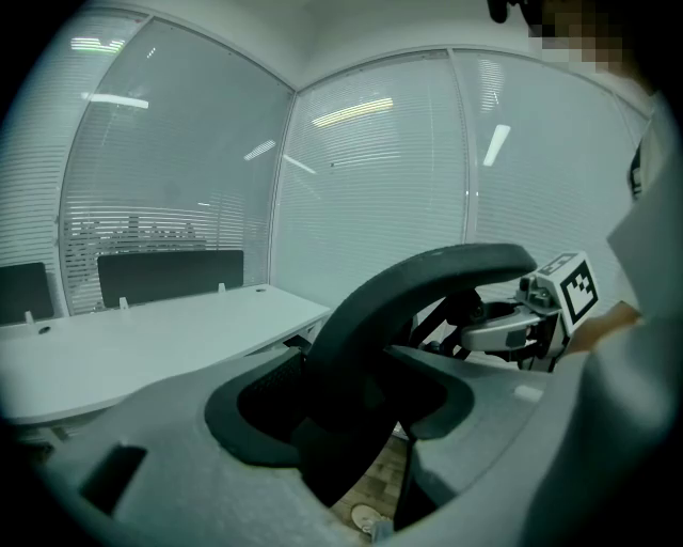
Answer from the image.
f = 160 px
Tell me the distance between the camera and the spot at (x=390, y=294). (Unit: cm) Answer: approximately 7.0 centimetres
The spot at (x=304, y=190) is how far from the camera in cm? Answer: approximately 94.4 centimetres
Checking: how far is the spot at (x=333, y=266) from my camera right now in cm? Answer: approximately 88.3 centimetres
